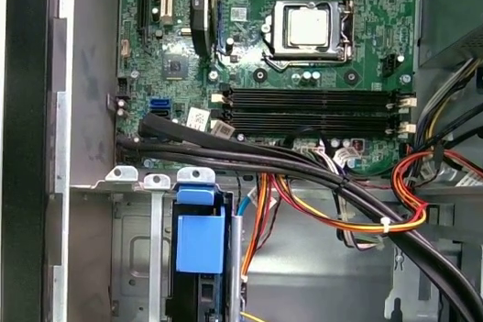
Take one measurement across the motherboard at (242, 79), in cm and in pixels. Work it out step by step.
Physical span ≈ 24.2 cm
Opposite edges: (118, 79), (411, 79)
Apparent span = 411 − 118 = 293 px
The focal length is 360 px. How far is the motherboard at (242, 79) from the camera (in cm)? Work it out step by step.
Distance from the camera = focal length × physical span ÷ apparent span = 360 × 24.2 ÷ 293 = 29.7 cm
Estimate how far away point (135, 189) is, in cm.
18.1
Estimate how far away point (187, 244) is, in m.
0.16
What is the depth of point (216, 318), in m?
0.17
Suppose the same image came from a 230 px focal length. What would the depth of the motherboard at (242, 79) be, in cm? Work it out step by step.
Distance from the camera = focal length × physical span ÷ apparent span = 230 × 24.2 ÷ 293 = 19.0 cm
